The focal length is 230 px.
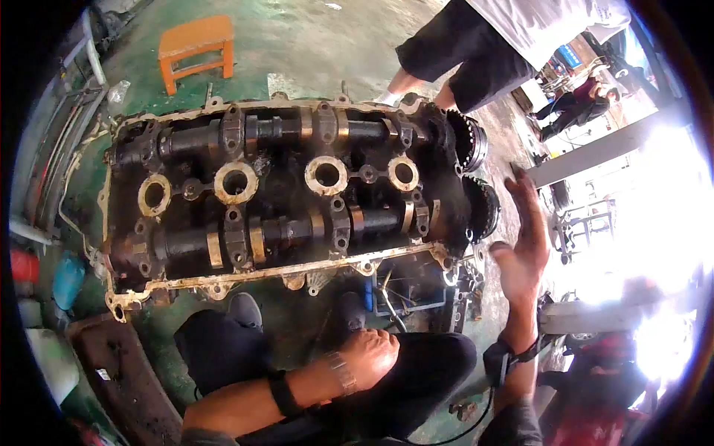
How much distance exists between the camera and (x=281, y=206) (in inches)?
8.43

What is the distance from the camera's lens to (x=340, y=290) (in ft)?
2.335

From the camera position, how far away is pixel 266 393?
209mm

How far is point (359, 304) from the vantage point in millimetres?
741

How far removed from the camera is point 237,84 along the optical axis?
0.699 meters

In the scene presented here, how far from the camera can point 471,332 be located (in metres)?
0.969

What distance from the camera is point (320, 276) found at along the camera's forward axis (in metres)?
0.688

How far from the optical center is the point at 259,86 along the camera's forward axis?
74.7 centimetres

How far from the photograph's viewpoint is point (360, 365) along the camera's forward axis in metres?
0.250
